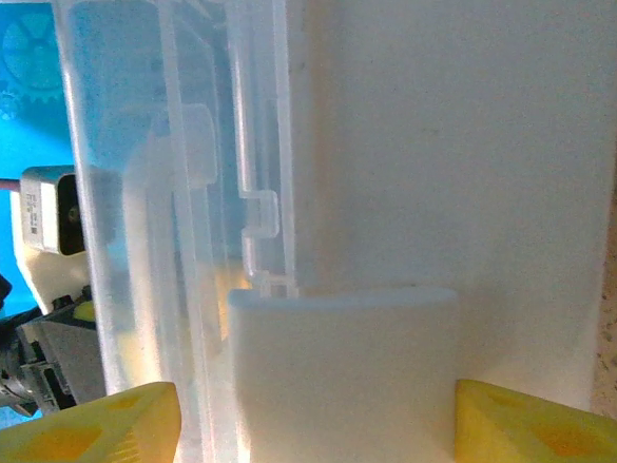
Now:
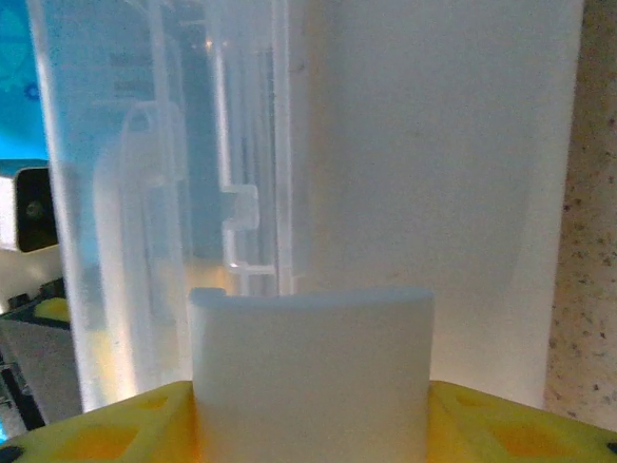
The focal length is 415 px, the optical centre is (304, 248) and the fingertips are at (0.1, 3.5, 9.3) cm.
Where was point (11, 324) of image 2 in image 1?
[50, 325]
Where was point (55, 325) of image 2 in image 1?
[92, 327]
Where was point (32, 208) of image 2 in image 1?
[73, 212]
